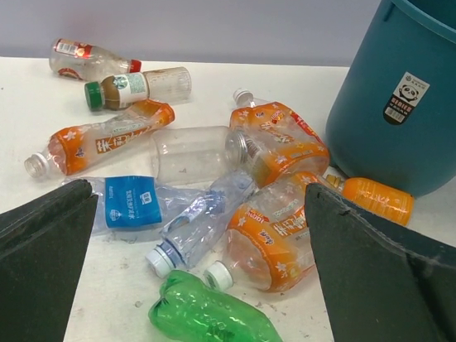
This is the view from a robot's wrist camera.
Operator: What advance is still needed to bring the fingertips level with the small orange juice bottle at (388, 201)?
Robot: Approx. 16.7 cm
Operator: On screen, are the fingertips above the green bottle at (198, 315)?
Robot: Yes
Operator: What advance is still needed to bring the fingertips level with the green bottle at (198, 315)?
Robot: Approx. 0.9 cm
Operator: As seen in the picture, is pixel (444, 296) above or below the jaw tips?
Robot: Below
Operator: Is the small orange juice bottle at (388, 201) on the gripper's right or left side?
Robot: Right
